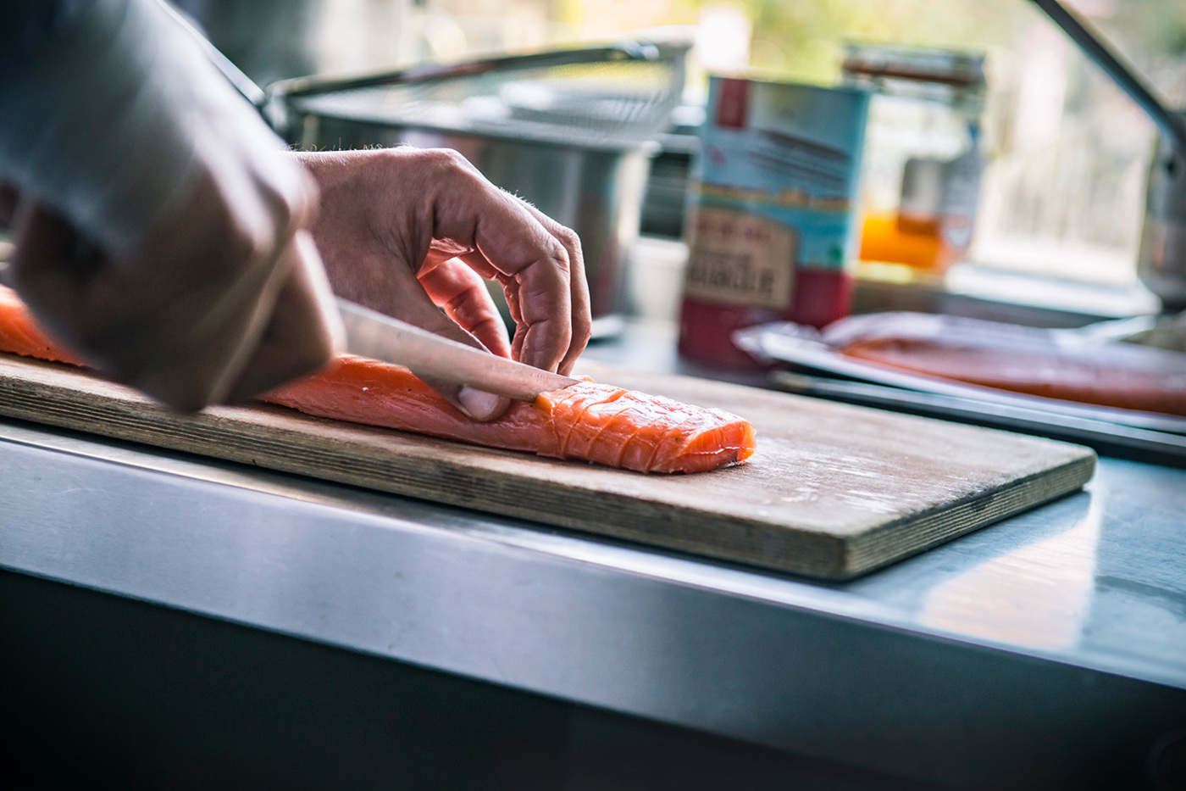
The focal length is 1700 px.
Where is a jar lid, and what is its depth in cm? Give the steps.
Location: (915, 64)
Endpoints: (845, 57), (983, 71)
Span in pixels = sqrt((983 - 845)**2 + (71 - 57)**2) = 139 px
Physical span ~ 10.8 cm
Depth = focal length * physical span / span in pixels = 1700 * 10.8 / 139 = 132.1 cm
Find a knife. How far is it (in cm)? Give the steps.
Location: (442, 356)
Endpoints: (343, 323), (575, 382)
Span in pixels = sqrt((575 - 343)**2 + (382 - 323)**2) = 239 px
Physical span ~ 11.8 cm
Depth = focal length * physical span / span in pixels = 1700 * 11.8 / 239 = 83.9 cm
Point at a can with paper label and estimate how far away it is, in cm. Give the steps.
Location: (770, 212)
Endpoints: (732, 366), (803, 86)
Span in pixels = sqrt((803 - 732)**2 + (366 - 86)**2) = 289 px
Physical span ~ 20.1 cm
Depth = focal length * physical span / span in pixels = 1700 * 20.1 / 289 = 118.2 cm
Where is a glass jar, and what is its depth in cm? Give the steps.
Location: (919, 153)
Endpoints: (917, 49), (924, 275)
Span in pixels = sqrt((924 - 917)**2 + (275 - 49)**2) = 226 px
Physical span ~ 17.8 cm
Depth = focal length * physical span / span in pixels = 1700 * 17.8 / 226 = 133.9 cm
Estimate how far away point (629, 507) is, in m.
0.812
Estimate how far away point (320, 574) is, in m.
0.810
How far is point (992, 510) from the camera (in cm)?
88.1
